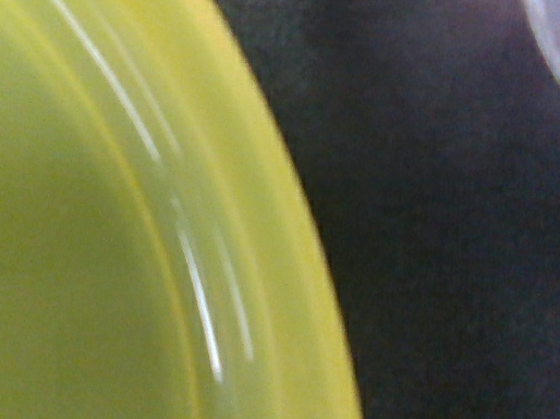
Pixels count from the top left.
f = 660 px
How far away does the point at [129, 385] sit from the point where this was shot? 72 millimetres
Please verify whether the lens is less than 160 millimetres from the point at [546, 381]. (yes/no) Yes
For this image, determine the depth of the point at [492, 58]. 72 millimetres
